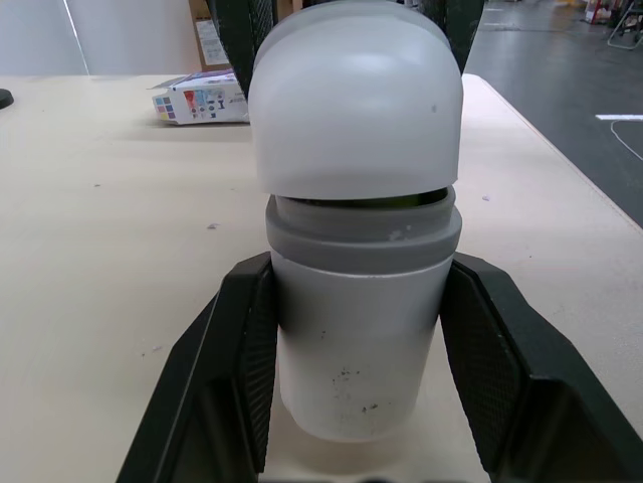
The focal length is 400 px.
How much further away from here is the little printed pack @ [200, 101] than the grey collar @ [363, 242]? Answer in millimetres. 280 millimeters
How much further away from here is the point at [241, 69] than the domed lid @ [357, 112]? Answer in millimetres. 25 millimeters
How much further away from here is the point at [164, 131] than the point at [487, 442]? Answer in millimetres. 295 millimeters
